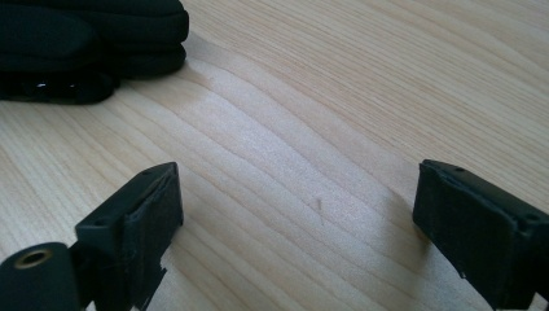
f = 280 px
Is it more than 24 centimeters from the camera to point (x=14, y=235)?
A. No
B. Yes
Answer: A. No
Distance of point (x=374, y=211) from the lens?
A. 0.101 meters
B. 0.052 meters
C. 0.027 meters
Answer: A. 0.101 meters
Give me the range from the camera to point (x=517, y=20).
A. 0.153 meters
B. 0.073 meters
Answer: A. 0.153 meters
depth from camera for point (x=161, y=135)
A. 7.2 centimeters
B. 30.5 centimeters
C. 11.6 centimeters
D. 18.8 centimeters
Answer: C. 11.6 centimeters
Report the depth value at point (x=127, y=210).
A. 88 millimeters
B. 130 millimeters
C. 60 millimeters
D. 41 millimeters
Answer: C. 60 millimeters
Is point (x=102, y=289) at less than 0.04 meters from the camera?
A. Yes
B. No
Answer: B. No
